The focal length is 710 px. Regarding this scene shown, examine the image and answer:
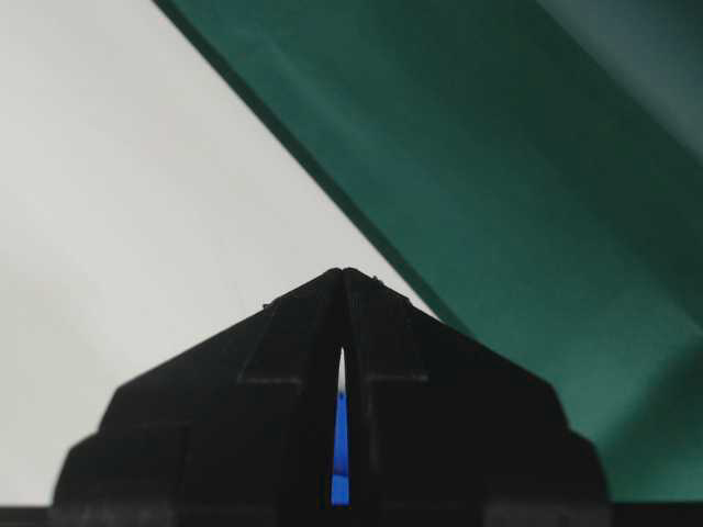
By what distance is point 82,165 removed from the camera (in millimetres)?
328

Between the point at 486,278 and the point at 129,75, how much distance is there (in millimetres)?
195

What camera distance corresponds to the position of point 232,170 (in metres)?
0.335

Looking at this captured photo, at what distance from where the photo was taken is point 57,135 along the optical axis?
329 mm

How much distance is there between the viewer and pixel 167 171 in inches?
13.05

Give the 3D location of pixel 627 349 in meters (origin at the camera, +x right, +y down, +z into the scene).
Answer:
(0.134, 0.036, 0.340)

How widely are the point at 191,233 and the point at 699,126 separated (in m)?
0.253

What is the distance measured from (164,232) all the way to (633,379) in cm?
22.9

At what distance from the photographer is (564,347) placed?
0.337 m

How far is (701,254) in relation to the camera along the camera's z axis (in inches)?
13.80

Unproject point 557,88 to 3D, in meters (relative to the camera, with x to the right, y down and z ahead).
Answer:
(0.107, -0.094, 0.362)

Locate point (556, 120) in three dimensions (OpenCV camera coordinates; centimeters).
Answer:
(10.5, -7.7, 35.8)

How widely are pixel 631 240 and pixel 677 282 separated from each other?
0.030 meters

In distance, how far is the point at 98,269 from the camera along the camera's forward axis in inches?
12.59

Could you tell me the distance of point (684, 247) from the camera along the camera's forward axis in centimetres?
35.1

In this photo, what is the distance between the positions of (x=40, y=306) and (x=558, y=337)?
0.237 meters

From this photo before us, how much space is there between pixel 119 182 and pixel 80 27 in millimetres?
80

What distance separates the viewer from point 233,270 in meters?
0.326
